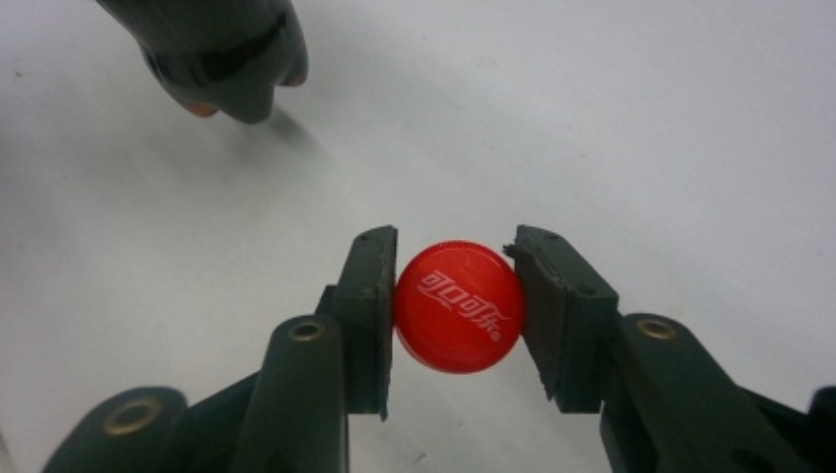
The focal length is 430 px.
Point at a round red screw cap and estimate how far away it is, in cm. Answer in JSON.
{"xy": [460, 314], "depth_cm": 8.3}
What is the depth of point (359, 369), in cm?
7.5
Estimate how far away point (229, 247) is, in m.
0.201
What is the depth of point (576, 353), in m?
0.074
